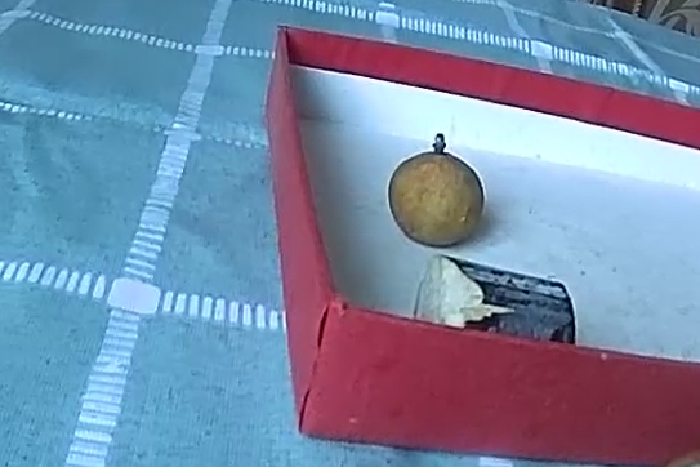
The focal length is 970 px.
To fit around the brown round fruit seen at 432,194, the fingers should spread 27 mm.
